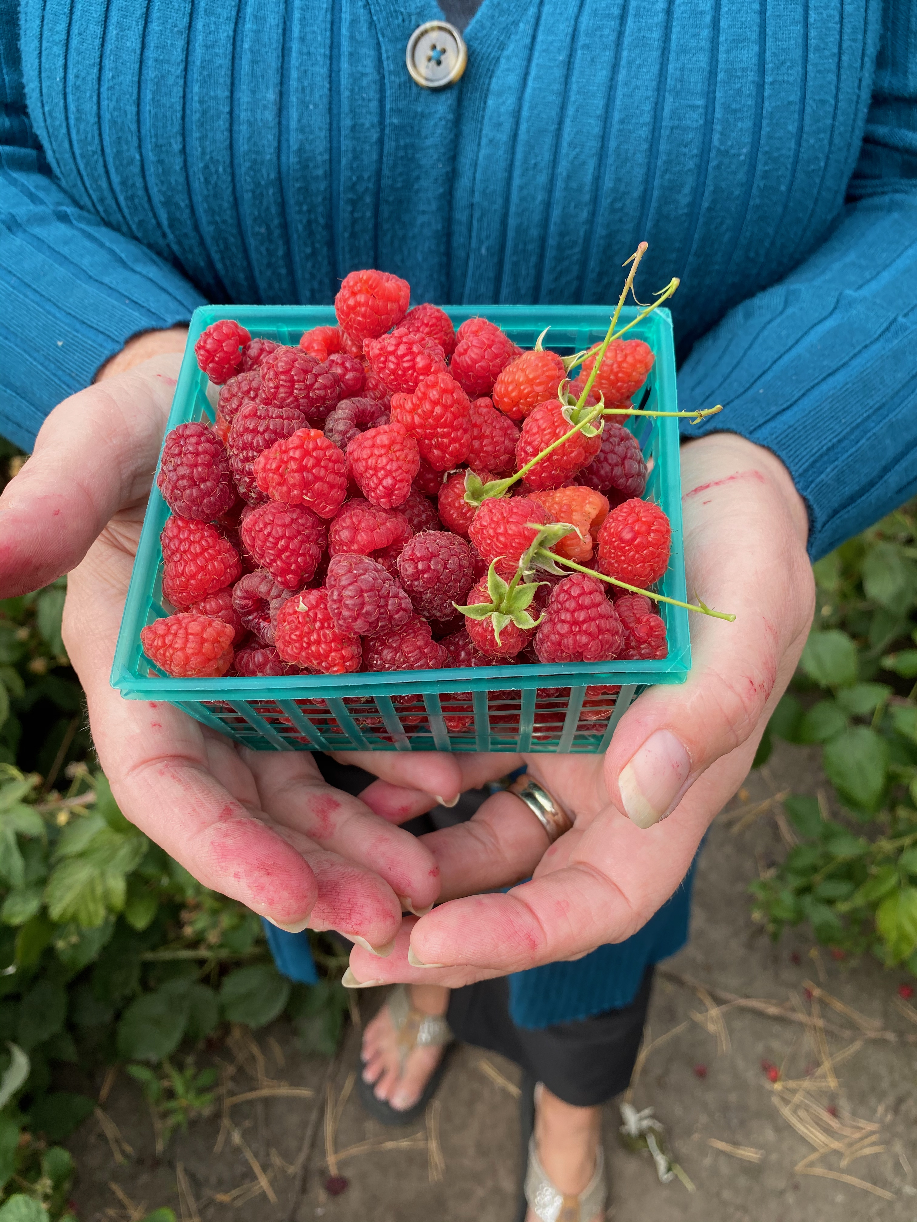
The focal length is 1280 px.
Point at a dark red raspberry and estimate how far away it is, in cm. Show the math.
Pixel: (257, 440)
Edge pixels: (236, 486), (274, 407)
Span in pixels = √((274 − 236)² + (486 − 407)²) = 88 px
Actual span ≈ 1.9 cm
Depth = focal length × actual span / span in pixels = 1280 × 1.9 / 88 = 27.6 cm
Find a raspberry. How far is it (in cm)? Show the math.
Pixel: (437, 419)
Edge pixels: (422, 379), (452, 466)
Span in pixels = √((452 − 422)² + (466 − 379)²) = 92 px
Actual span ≈ 2.0 cm
Depth = focal length × actual span / span in pixels = 1280 × 2.0 / 92 = 27.8 cm
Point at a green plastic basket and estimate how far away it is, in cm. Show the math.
Pixel: (444, 692)
Edge pixels: (131, 697), (679, 506)
Span in pixels = √((679 − 131)² + (697 − 506)²) = 580 px
Actual span ≈ 13.0 cm
Depth = focal length × actual span / span in pixels = 1280 × 13.0 / 580 = 28.7 cm
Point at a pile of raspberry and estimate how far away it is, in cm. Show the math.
Pixel: (390, 501)
Edge pixels: (170, 509), (654, 505)
Span in pixels = √((654 − 170)² + (509 − 505)²) = 484 px
Actual span ≈ 10.5 cm
Depth = focal length × actual span / span in pixels = 1280 × 10.5 / 484 = 27.8 cm
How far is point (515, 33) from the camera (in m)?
0.303
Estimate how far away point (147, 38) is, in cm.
30.5
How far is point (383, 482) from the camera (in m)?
0.273
